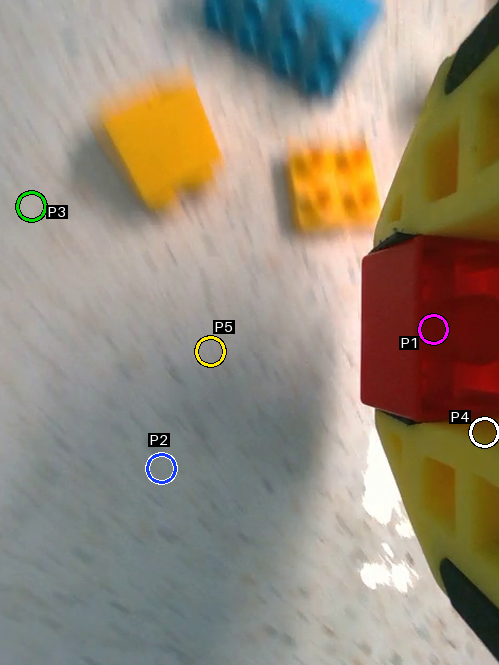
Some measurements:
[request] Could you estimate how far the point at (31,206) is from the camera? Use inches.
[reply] 5.7 in
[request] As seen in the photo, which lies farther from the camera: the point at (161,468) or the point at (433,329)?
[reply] the point at (161,468)
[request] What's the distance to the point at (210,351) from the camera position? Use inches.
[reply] 5.6 in
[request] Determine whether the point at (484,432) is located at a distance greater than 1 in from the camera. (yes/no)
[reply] yes
